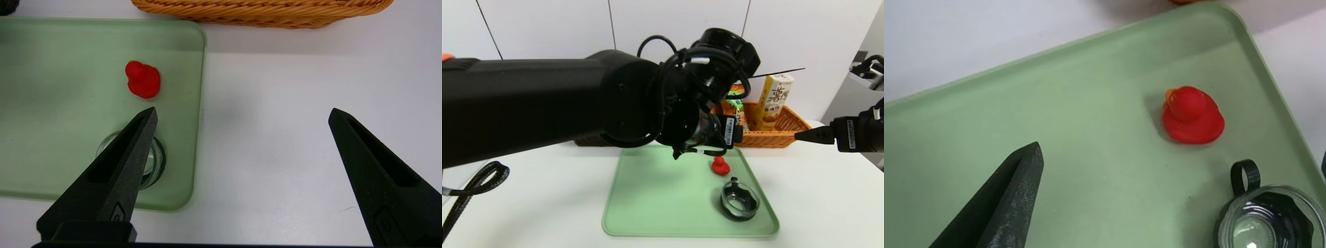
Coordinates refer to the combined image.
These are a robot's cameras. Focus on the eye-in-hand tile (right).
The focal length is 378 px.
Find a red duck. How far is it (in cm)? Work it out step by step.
Location: (1193, 115)
Edges: (1161, 115), (1221, 115)
Apparent size = 1221 − 1161 = 60 px
Real size ≈ 4.8 cm
Depth = focal length × real size / apparent size = 378 × 4.8 / 60 = 30.2 cm
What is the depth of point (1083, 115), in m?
0.304
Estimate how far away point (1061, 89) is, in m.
0.305
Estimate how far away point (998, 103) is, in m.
0.294
